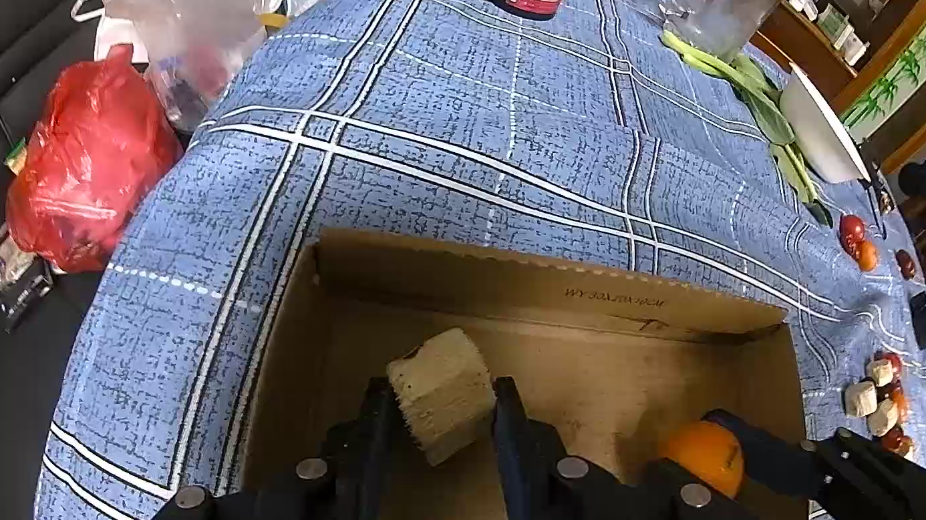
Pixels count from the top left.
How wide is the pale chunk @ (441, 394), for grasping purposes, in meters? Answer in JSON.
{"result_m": 0.027}
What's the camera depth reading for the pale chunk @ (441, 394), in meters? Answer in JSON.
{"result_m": 0.106}
